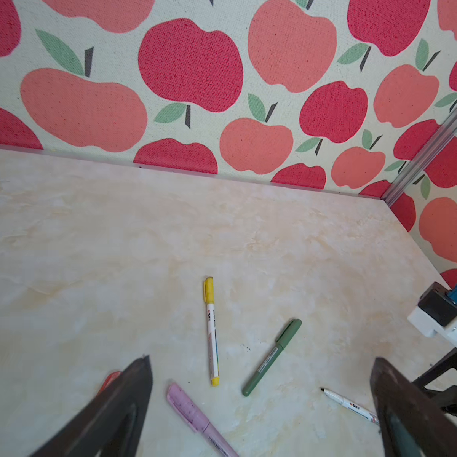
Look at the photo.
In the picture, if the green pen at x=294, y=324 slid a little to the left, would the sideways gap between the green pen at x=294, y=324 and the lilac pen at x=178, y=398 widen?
no
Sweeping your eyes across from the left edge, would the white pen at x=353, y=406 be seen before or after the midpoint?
after
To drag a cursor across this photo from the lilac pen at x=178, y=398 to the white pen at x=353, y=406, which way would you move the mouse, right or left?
right
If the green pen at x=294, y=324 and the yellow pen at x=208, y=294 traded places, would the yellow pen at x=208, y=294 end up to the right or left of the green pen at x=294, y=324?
right
